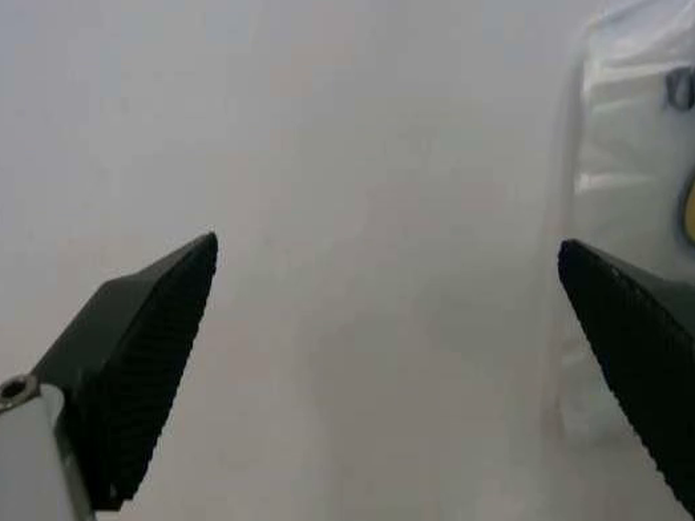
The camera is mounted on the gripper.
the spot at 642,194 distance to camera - 43 centimetres
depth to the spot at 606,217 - 43 centimetres
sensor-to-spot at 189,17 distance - 38 centimetres
